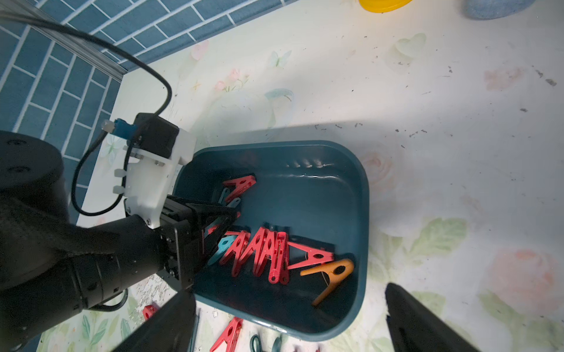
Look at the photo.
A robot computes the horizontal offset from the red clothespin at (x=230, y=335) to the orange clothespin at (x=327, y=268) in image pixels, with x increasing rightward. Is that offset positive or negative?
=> positive
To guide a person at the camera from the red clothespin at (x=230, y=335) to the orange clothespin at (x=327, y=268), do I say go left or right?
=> right
